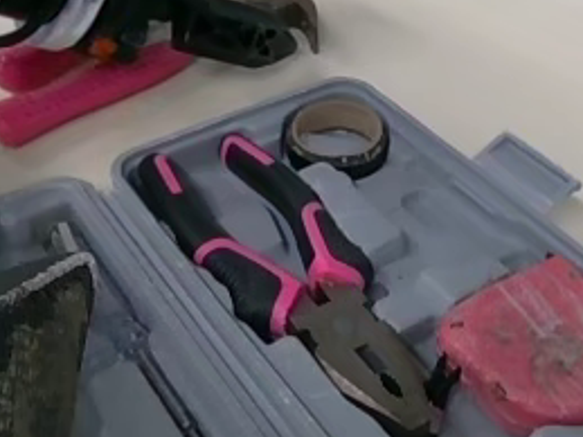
How far should the jaws open to grab the tape roll seen at column 323, row 116?
4 cm.

The tape roll seen at column 323, row 116 is how far from the camera?
36 cm.

Distance from the pliers seen at column 323, row 307 to the tape roll seen at column 323, row 116?
11 cm.

Looking at this photo, what's the depth of the pliers seen at column 323, row 307?
28 cm.

